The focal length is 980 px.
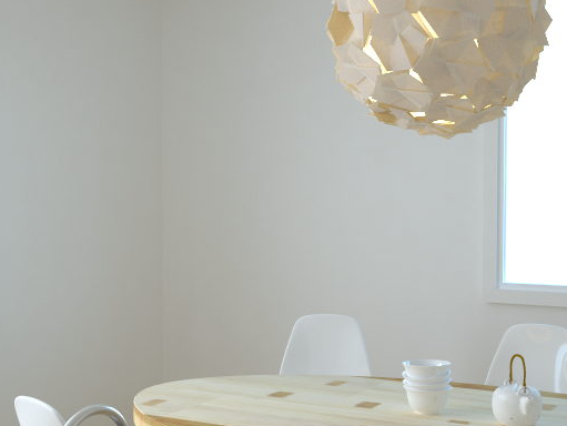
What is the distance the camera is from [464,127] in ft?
9.39

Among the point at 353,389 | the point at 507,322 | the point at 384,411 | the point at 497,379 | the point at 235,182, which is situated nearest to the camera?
the point at 384,411

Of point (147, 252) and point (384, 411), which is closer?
point (384, 411)

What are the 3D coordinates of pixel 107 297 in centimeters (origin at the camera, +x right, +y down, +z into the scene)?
(-92, 44, 513)

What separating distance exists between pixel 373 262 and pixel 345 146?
0.60 meters

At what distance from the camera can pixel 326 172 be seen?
5007mm

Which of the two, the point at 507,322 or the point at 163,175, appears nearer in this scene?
the point at 507,322

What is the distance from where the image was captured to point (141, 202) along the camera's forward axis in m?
5.37

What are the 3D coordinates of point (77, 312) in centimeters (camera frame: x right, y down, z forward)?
(-103, 50, 493)

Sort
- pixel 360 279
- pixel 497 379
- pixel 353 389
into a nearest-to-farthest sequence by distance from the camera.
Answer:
pixel 353 389, pixel 497 379, pixel 360 279

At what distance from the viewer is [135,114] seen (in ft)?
17.4

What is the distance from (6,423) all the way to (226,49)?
2224mm

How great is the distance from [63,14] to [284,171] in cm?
135

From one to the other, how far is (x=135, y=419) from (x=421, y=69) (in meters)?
1.46

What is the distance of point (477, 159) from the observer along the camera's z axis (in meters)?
4.61

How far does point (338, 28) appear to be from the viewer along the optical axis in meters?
2.78

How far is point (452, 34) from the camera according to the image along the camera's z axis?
257cm

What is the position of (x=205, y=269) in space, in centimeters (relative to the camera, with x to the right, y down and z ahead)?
(-43, 31, 539)

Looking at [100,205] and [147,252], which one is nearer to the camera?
[100,205]

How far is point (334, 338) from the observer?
4.10 meters

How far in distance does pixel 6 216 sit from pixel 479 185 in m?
2.20

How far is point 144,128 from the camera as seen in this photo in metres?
5.38

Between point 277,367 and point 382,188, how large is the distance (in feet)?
3.68
